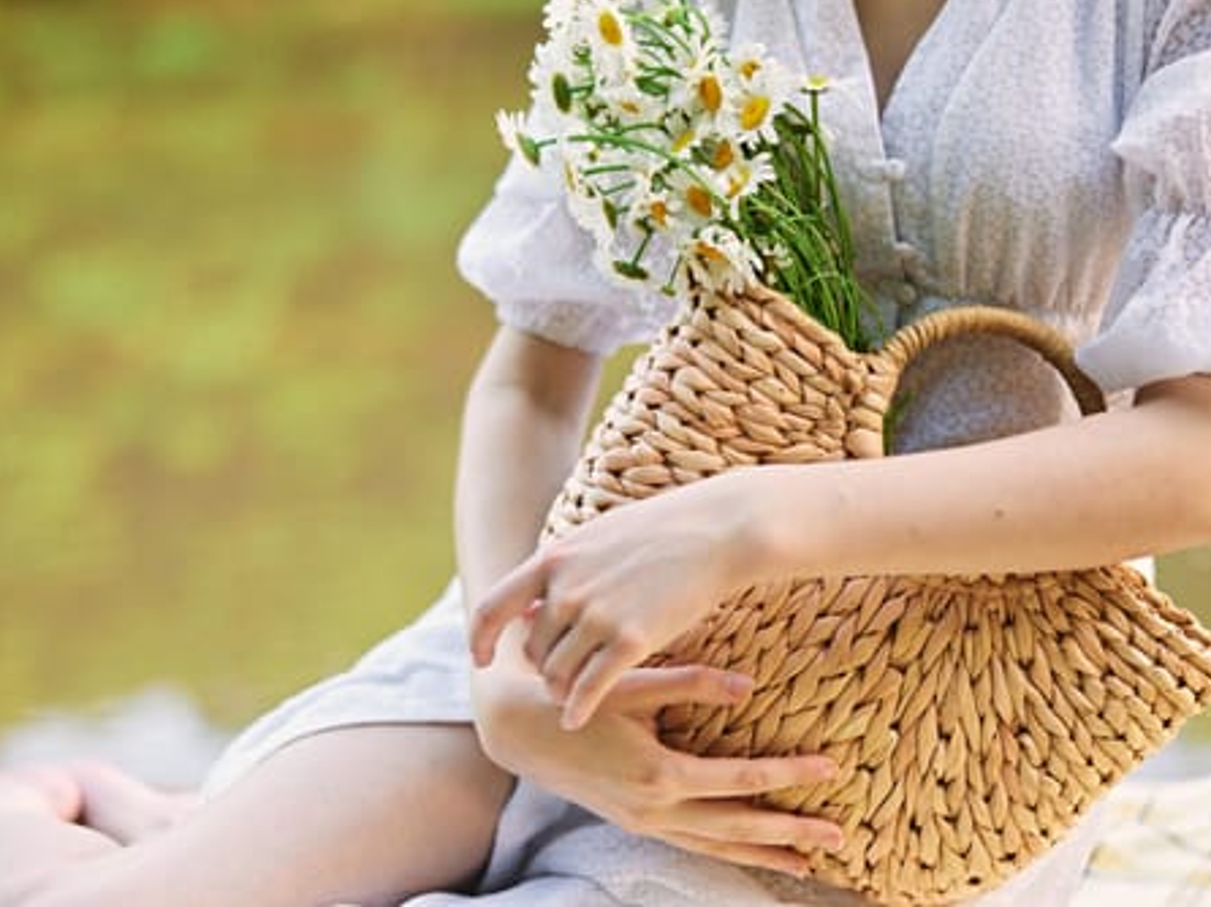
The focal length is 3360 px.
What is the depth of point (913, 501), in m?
1.61
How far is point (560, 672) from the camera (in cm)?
157.4
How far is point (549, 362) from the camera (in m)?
1.96
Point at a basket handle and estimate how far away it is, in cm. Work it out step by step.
Location: (986, 327)
Edge pixels: (883, 343), (1073, 357)
Size in pixels = sqrt((1073 - 883)^2 + (357 - 343)^2) = 191 px
Physical size ≈ 9.5 cm
Depth = focal length * physical size / size in pixels = 3360 * 9.5 / 191 = 167.1 cm
